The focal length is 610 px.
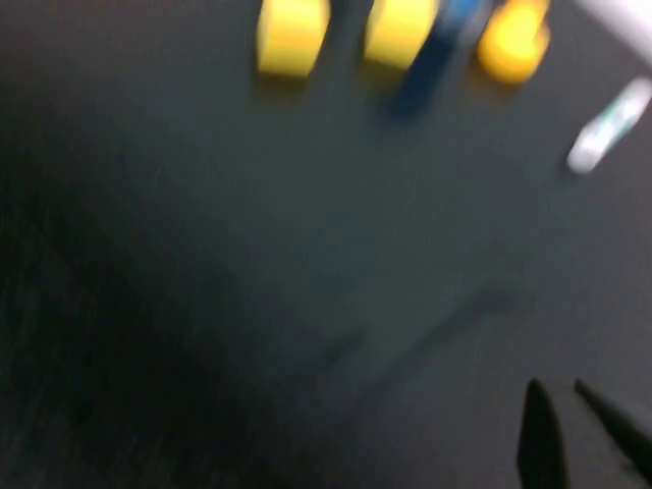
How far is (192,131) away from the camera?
1.045 ft

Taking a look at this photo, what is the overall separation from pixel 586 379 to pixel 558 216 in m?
0.100

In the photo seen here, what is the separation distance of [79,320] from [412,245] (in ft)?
0.550

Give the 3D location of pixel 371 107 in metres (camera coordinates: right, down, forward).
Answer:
(0.031, -0.085, 0.360)

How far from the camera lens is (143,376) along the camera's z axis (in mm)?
261

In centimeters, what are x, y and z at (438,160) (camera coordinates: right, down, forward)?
(7.0, -5.3, 35.8)

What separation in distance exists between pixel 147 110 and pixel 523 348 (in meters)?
0.231

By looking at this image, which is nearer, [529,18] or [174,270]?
[174,270]

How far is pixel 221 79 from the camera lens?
0.337 meters

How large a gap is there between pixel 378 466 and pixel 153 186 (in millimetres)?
167

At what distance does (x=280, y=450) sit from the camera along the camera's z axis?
26.5 centimetres

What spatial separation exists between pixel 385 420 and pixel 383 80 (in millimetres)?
202

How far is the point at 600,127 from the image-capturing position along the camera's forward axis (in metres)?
0.417

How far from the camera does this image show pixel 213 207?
0.302 metres

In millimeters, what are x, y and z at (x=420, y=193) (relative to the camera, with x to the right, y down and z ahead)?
(57, -33, 344)

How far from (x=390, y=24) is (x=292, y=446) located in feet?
0.808

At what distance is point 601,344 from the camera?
348 millimetres

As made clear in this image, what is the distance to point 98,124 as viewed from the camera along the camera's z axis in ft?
1.002

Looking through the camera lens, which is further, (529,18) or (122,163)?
(529,18)

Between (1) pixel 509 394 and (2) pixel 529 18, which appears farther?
(2) pixel 529 18

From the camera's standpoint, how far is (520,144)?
386mm
